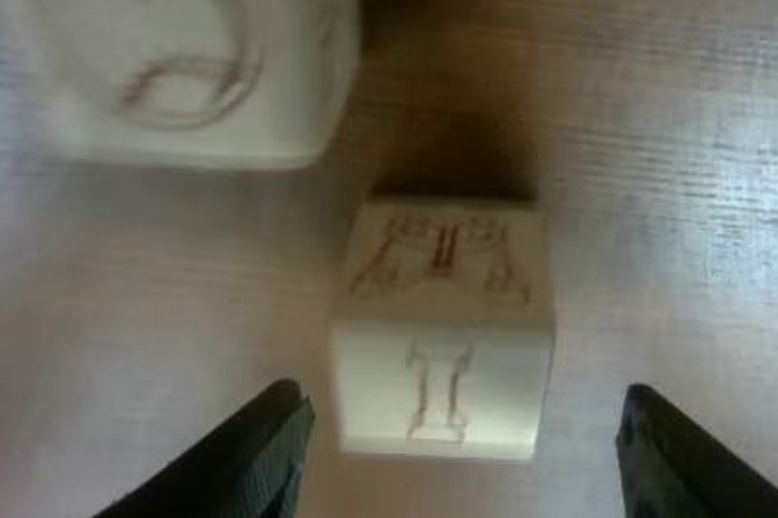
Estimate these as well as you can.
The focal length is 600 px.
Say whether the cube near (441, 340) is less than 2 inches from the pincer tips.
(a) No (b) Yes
(b)
